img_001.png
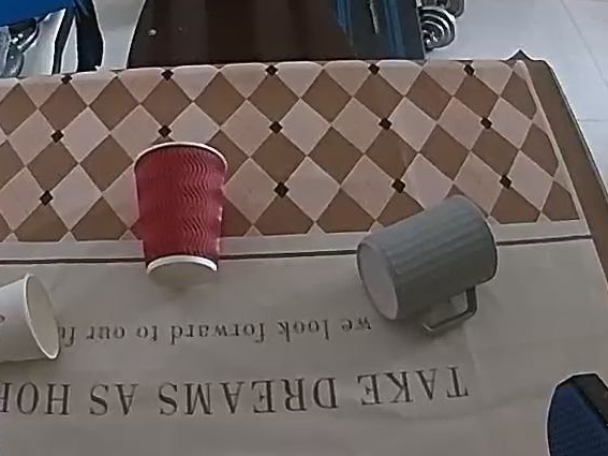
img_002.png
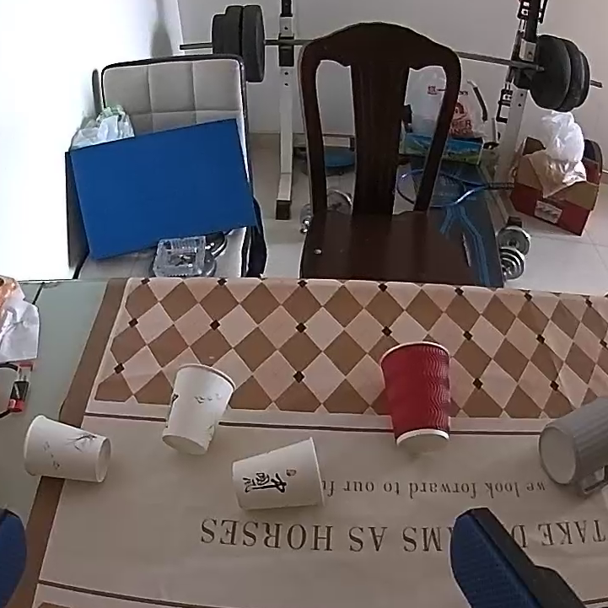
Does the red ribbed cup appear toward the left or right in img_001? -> left
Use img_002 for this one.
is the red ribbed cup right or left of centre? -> right
